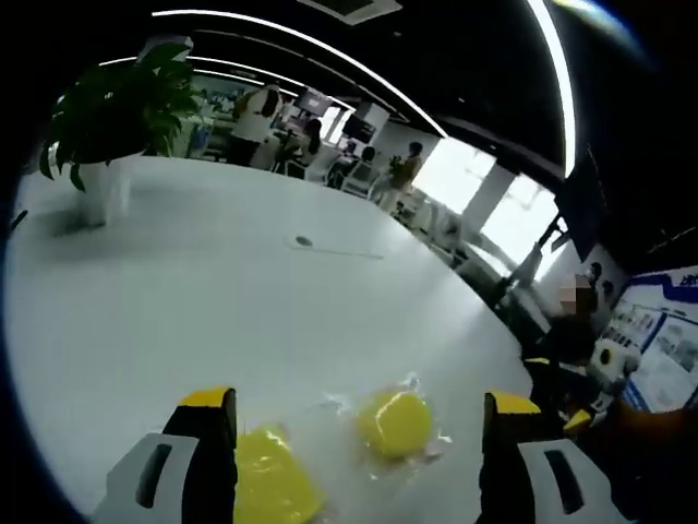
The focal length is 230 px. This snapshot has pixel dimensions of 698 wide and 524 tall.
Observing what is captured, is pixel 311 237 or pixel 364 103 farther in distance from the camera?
pixel 364 103

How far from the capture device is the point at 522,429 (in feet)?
0.202

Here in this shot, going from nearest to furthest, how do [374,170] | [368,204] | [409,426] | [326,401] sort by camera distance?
[409,426], [326,401], [368,204], [374,170]

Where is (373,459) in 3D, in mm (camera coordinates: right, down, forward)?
(13, 185, 197)

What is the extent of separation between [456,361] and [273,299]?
359 mm

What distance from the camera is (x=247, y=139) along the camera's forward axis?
1797 millimetres

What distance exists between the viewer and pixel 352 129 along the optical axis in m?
2.974

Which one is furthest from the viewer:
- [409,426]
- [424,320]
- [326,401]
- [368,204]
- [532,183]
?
[532,183]

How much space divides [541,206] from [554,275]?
4.399 feet

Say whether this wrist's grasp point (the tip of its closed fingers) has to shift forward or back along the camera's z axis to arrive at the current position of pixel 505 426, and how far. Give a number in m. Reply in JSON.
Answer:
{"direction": "back", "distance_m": 0.056}

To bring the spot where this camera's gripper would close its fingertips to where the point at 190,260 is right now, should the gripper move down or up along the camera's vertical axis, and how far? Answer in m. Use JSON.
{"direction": "up", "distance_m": 0.090}

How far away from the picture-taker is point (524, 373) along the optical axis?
533mm

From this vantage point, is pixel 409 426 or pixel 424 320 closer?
pixel 409 426

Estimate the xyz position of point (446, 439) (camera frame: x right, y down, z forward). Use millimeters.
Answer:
(120, 215, 256)

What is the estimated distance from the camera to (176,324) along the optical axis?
19.9cm

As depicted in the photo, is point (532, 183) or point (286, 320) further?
point (532, 183)

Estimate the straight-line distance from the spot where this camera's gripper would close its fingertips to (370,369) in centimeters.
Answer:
19.2

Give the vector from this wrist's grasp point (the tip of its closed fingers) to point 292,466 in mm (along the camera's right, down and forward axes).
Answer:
(-49, 85, 5)

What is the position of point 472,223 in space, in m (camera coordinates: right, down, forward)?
(2.289, -1.284, 4.223)

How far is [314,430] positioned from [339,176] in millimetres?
3542

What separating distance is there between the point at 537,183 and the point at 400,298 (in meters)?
4.799

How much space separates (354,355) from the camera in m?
0.313

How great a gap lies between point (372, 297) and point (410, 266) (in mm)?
296

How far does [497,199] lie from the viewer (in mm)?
3844

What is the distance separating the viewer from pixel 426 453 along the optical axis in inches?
8.89

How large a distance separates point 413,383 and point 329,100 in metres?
3.582

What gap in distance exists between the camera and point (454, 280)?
855mm
